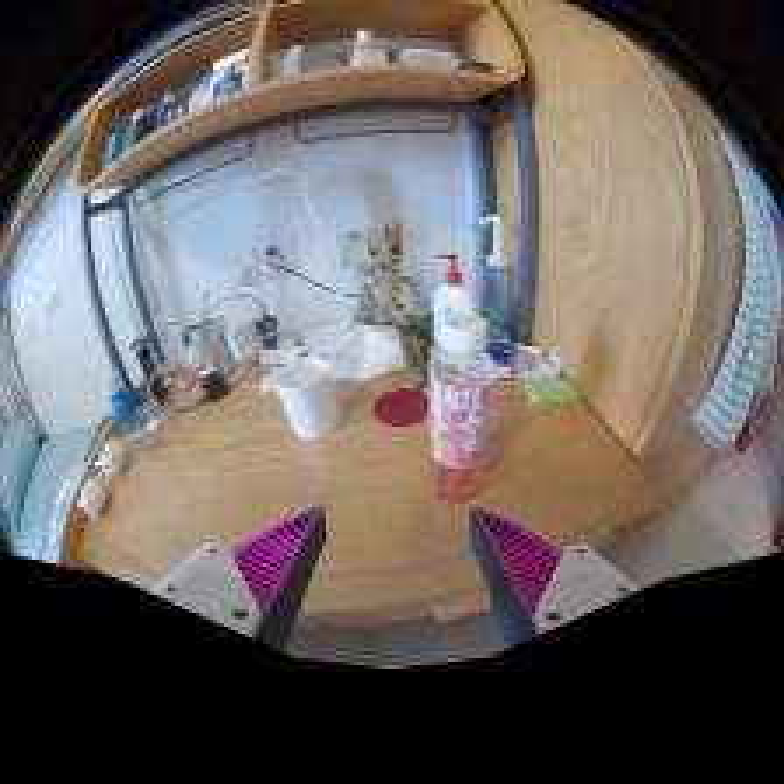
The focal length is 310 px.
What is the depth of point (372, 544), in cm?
28.0
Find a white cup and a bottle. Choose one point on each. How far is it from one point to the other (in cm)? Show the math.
White cup: at (309, 400), depth ≈ 37.5 cm
Bottle: at (456, 372), depth ≈ 22.7 cm
Difference across the image ≈ 15.4 cm
Depth difference = 37.5 - 22.7 = 14.8 cm
Total distance = √(difference across the image² + depth difference²) = √(15.4² + 14.8²) = 21.4 cm
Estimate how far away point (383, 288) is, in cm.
53.8
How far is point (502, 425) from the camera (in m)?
0.406
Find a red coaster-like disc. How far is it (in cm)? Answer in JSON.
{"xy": [400, 411], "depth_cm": 44.8}
